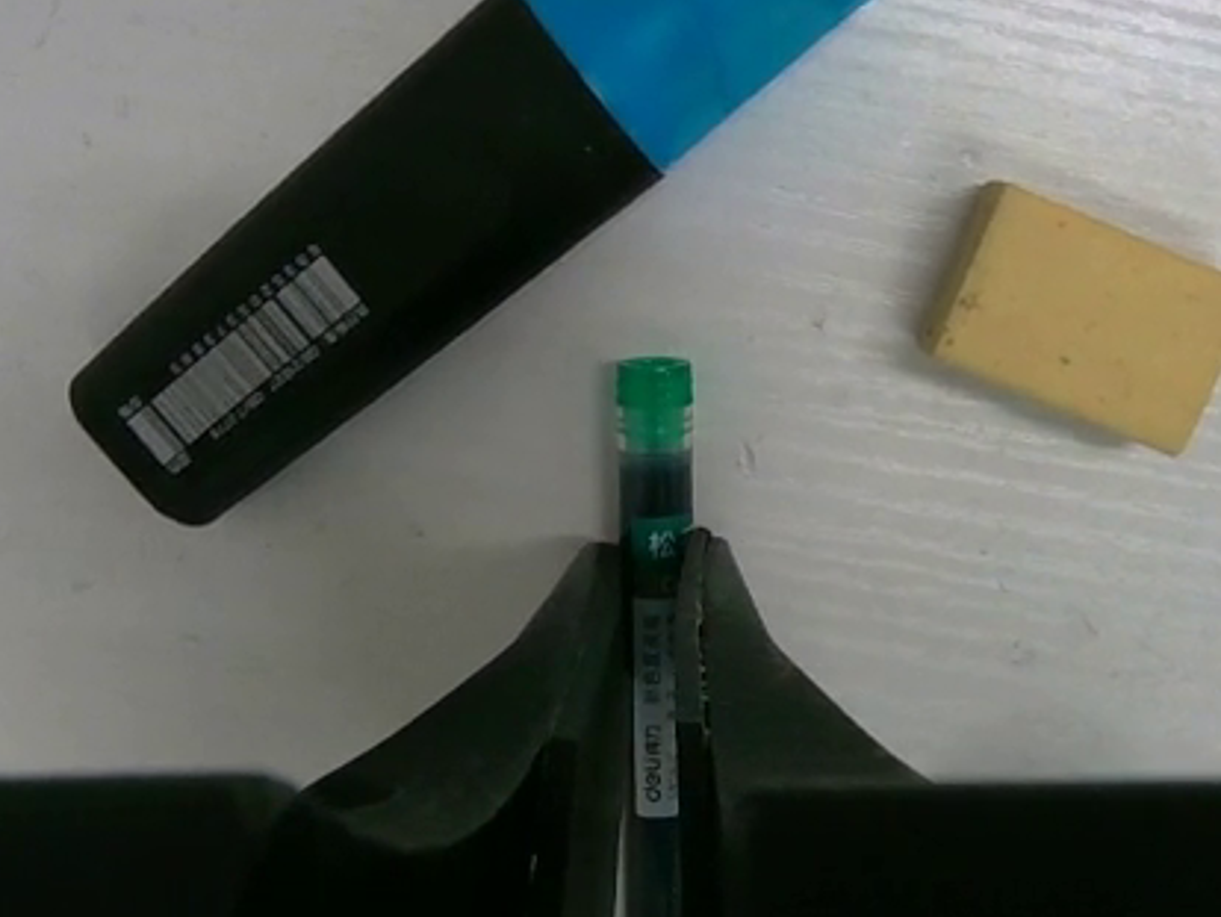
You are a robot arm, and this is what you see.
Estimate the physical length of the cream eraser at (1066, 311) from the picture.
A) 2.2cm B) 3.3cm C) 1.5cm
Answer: B
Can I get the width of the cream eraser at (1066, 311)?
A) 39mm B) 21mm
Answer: B
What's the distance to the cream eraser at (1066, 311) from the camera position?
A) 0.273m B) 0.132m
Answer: B
